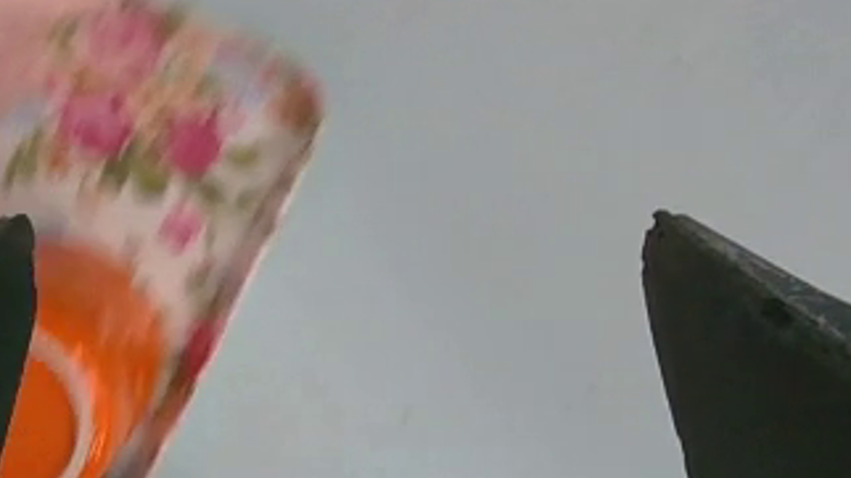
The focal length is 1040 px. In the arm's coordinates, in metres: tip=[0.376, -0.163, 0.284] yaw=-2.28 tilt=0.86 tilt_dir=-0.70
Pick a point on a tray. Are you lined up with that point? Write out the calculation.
Tray: pixel (157, 120)
Going straight down, the gripper lands at: (356, 145)
Error right in the image ≈ -0.080 m
Error up in the image ≈ 0.010 m
Image right, in the arm's axes = (cos(yaw), sin(yaw)) = (cos(-2.28), sin(-2.28)) = (-0.651, -0.759)
Image up, in the arm's axes = (-sin(yaw), cos(yaw)) = (0.759, -0.651)
Move = error right · image right + error up · image up = -0.080 · (-0.651, -0.759) + 0.010 · (0.759, -0.651) = (0.060, 0.054) m
Goal = tip + move = (0.376, -0.163) + (0.060, 0.054) = (0.436, -0.109) m
Length of the move = √(0.060² + 0.054²) = 0.081 m
Lined up (within 0.02 m)? 0.081 ≥ 0.02, so no
